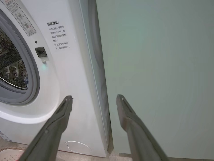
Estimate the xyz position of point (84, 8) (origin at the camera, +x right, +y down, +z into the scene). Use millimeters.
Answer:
(-35, -115, 170)

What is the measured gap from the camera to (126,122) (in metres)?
0.079

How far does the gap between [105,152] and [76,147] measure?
0.121 m

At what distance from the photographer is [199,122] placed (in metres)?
0.281

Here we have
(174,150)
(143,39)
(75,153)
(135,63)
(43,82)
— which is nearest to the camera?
(143,39)

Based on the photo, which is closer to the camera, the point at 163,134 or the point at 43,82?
the point at 43,82

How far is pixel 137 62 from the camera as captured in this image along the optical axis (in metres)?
0.206

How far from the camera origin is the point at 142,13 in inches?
6.43

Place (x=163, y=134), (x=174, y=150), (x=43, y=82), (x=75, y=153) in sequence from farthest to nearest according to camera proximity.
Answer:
(x=75, y=153) → (x=174, y=150) → (x=163, y=134) → (x=43, y=82)

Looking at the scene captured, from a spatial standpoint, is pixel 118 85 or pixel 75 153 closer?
pixel 118 85

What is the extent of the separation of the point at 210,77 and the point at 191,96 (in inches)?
1.94

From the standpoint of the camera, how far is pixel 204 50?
0.613 feet

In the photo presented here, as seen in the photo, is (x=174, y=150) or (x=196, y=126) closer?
(x=196, y=126)

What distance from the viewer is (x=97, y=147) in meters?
0.405

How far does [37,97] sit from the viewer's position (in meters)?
0.315

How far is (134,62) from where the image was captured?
0.681ft

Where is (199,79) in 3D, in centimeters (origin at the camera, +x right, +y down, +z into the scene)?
(17.0, -0.1, 21.8)

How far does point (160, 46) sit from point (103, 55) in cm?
9.5

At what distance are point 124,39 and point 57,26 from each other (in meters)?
0.114

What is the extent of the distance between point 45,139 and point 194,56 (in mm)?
236

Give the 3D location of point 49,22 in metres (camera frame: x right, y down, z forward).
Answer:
(-0.097, -0.097, 0.172)

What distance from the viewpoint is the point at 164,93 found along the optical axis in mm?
242

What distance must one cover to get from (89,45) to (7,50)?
580 millimetres
